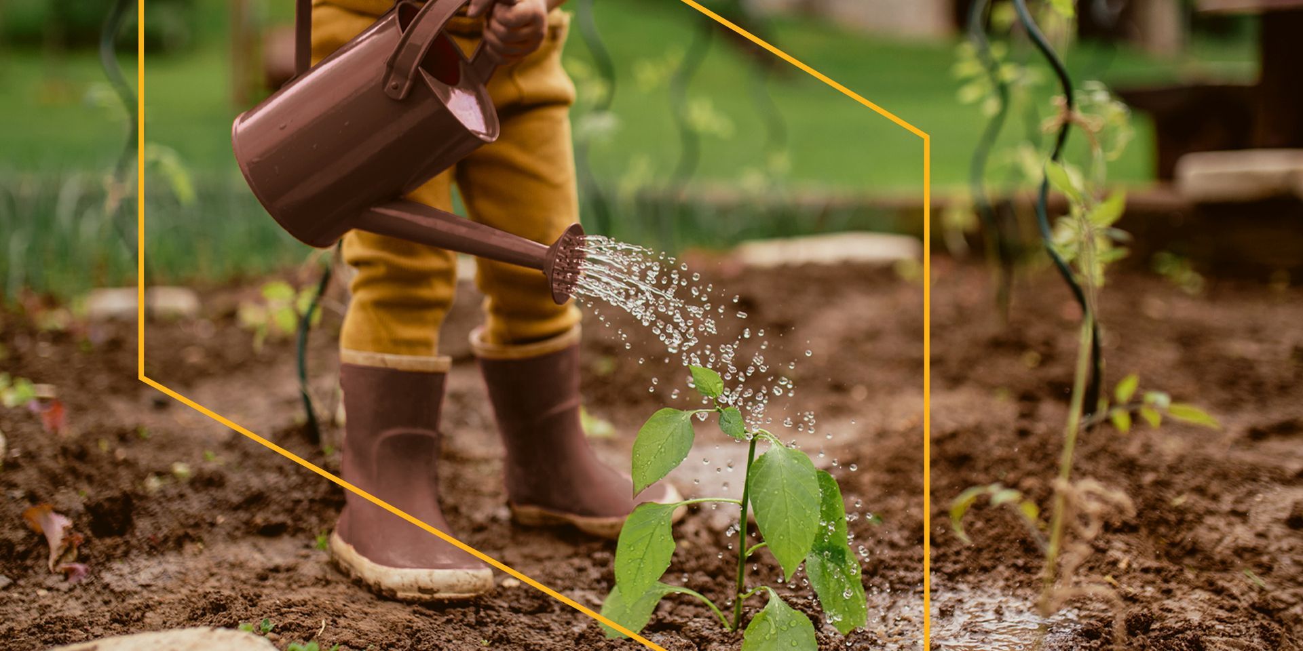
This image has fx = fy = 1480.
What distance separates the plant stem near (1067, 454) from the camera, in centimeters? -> Somewhere near 117.1 centimeters.
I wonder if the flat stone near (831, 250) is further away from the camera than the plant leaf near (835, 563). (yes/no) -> yes
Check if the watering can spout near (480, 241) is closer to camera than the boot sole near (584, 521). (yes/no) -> yes
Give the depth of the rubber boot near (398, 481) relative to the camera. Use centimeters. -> Maybe 126.7 centimeters.
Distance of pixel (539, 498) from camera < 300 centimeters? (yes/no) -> yes
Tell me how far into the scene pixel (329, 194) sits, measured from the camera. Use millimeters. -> It's 1117 millimeters away.
